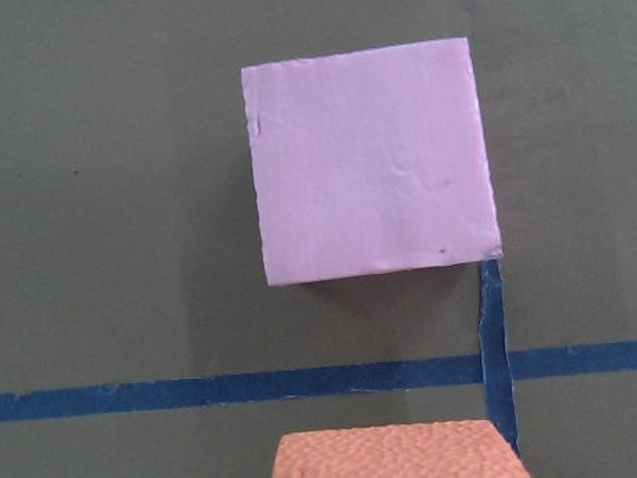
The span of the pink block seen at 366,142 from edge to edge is 6 cm.
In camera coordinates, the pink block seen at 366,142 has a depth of 17 cm.
